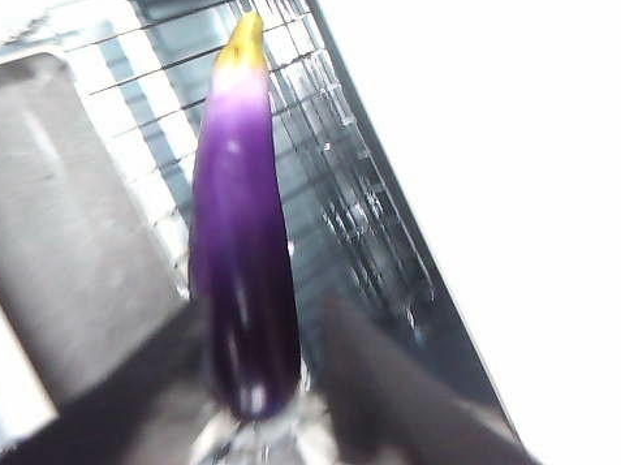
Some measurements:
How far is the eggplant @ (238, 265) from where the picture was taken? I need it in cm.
The camera is 24 cm from the eggplant @ (238, 265).

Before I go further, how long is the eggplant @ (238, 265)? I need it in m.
I'd say 0.16 m.

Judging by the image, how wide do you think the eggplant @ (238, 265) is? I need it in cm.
Around 4 cm across.

